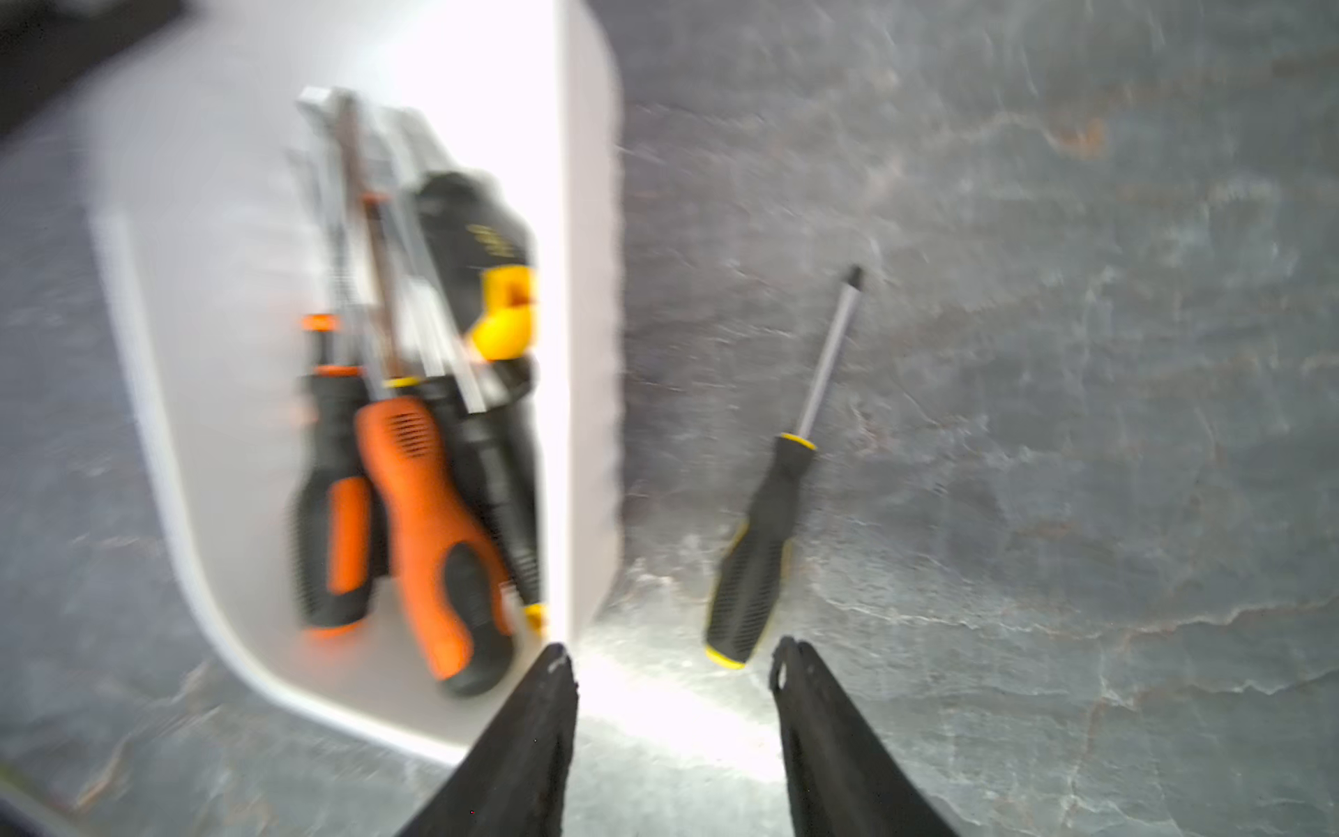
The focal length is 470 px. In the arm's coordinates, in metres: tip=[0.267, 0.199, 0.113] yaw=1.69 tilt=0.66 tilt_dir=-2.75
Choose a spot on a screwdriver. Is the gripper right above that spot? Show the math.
Screwdriver: pixel (760, 550)
Going straight down, the gripper lands at: (718, 595)
Offset right in the picture ≈ 0.015 m
Offset up in the picture ≈ 0.014 m
Picture right, in the arm's axes = (cos(yaw), sin(yaw)) = (cos(1.69), sin(1.69)) = (-0.119, 0.993)
Picture up, in the arm's axes = (-sin(yaw), cos(yaw)) = (-0.993, -0.119)
Move = offset right * picture right + offset up * picture up = 0.015 * (-0.119, 0.993) + 0.014 * (-0.993, -0.119) = (-0.016, 0.013) m
New position = tip + move = (0.267, 0.199) + (-0.016, 0.013) = (0.251, 0.212) m
Distance to move = sqrt((-0.016)^2 + 0.013^2) = 0.021 m
Lined up (within 0.02 m)? 0.021 >= 0.02, so no
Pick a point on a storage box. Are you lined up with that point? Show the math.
Storage box: pixel (211, 248)
Going straight down, the gripper lands at: (718, 595)
Offset right in the picture ≈ -0.184 m
Offset up in the picture ≈ 0.118 m
Picture right, in the arm's axes = (cos(yaw), sin(yaw)) = (cos(1.69), sin(1.69)) = (-0.119, 0.993)
Picture up, in the arm's axes = (-sin(yaw), cos(yaw)) = (-0.993, -0.119)
Move = offset right * picture right + offset up * picture up = -0.184 * (-0.119, 0.993) + 0.118 * (-0.993, -0.119) = (-0.095, -0.197) m
New position = tip + move = (0.267, 0.199) + (-0.095, -0.197) = (0.172, 0.002) m
Distance to move = sqrt((-0.095)^2 + (-0.197)^2) = 0.219 m
Lined up (within 0.02 m)? 0.219 >= 0.02, so no
